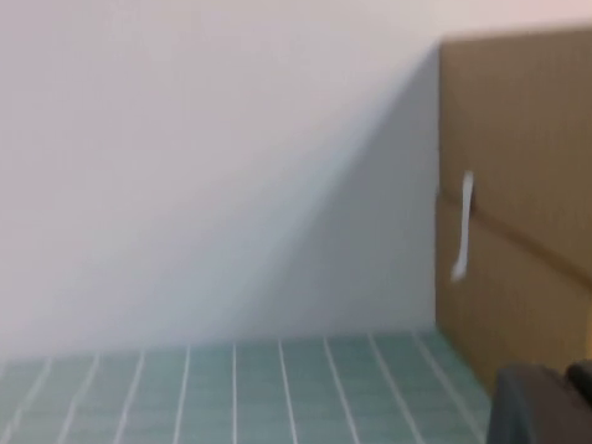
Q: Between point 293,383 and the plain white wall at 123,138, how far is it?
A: ~27.9 centimetres
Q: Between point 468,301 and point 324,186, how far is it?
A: ~17.6 centimetres
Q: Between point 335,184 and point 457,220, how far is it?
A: ~12.3 centimetres
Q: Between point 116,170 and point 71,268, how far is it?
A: ~10.9 centimetres
